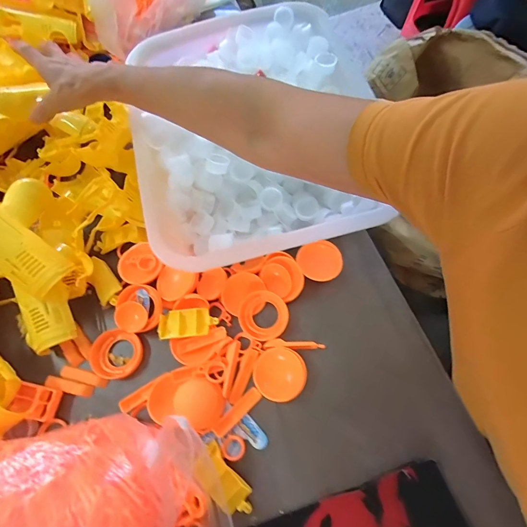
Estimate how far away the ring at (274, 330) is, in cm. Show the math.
Opposite edges: (238, 316), (289, 316)
True span ~ 6.1 cm
Span in pixels = 289 - 238 = 51 px
Focal length ~ 320 px
Depth = focal length * true span / span in pixels = 320 * 6.1 / 51 = 38.3 cm
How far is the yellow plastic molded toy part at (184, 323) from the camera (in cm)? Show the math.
Opposite edges: (157, 326), (218, 320)
True span ~ 7.2 cm
Span in pixels = sqrt((218 - 157)**2 + (326 - 320)**2) = 61 px
Depth = focal length * true span / span in pixels = 320 * 7.2 / 61 = 37.8 cm
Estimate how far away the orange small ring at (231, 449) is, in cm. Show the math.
Opposite edges: (233, 434), (233, 462)
True span ~ 3.0 cm
Span in pixels = 462 - 434 = 28 px
Depth = focal length * true span / span in pixels = 320 * 3.0 / 28 = 34.3 cm
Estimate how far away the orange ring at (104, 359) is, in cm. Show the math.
Opposite edges: (89, 354), (143, 354)
True span ~ 6.5 cm
Span in pixels = 143 - 89 = 54 px
Depth = focal length * true span / span in pixels = 320 * 6.5 / 54 = 38.5 cm
